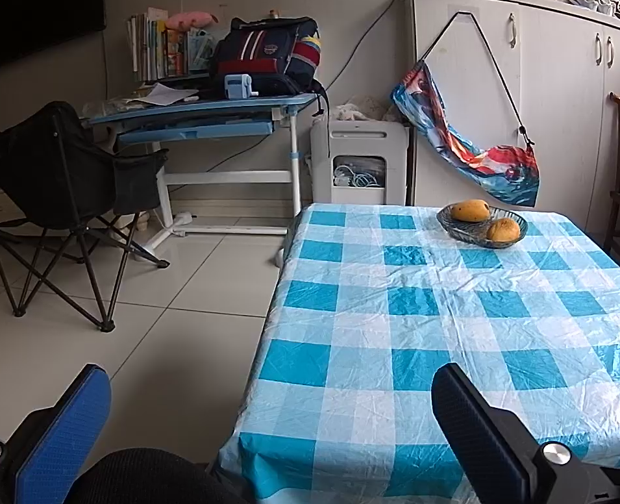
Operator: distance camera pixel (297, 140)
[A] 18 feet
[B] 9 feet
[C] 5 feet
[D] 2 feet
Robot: C
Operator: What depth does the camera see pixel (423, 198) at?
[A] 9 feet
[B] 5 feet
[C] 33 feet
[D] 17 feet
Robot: B
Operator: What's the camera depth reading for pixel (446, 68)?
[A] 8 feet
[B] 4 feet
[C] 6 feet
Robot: B
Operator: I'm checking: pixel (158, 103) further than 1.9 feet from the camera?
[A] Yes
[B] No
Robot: A
